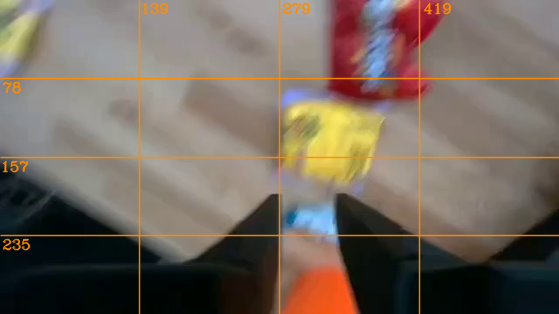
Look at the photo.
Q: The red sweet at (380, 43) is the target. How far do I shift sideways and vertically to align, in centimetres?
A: 5.0cm right, 6.0cm up
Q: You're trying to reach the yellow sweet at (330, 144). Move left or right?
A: right
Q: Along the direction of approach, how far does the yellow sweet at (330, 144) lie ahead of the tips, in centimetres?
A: 12.2cm
